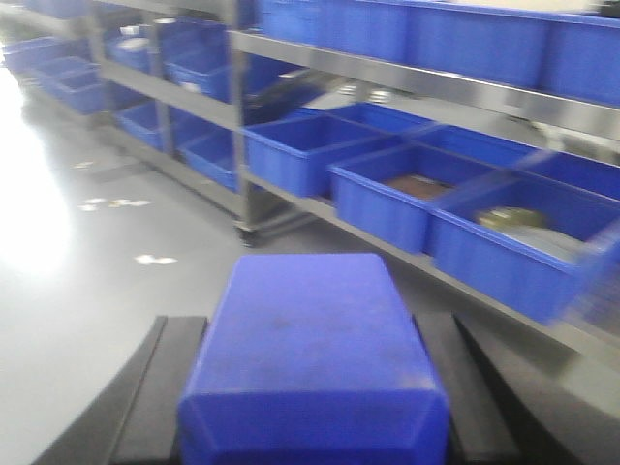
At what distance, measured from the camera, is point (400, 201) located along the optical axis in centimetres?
128.5

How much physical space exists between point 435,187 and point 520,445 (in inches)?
63.09

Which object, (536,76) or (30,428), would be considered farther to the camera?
(30,428)

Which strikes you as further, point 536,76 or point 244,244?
point 244,244

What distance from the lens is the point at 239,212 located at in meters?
2.06

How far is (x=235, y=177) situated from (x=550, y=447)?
199.3 centimetres

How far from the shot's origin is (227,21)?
1.74 metres

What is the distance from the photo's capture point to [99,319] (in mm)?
1640

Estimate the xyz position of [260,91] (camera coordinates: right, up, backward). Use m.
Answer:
(-0.195, 0.499, -1.920)

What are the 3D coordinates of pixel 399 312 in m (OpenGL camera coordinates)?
(0.019, -0.020, -0.102)

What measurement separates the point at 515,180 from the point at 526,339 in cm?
54.9

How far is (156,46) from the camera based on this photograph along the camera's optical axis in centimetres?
215.5

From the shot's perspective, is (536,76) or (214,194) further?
(214,194)

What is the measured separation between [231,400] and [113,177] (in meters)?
2.73

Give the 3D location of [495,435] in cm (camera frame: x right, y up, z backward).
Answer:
(3.1, -3.7, -8.2)

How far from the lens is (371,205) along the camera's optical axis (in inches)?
54.19

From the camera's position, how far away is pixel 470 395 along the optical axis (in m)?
0.09

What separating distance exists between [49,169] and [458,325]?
296.1cm

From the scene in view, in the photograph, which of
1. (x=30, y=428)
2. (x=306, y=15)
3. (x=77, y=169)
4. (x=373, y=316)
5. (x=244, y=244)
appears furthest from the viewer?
(x=77, y=169)

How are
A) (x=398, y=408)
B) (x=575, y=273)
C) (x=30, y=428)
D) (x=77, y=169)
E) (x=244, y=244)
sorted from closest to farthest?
(x=398, y=408) < (x=575, y=273) < (x=30, y=428) < (x=244, y=244) < (x=77, y=169)

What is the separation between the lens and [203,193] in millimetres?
2232

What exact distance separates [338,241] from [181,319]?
199.7 cm

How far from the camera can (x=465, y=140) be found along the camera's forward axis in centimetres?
183.6
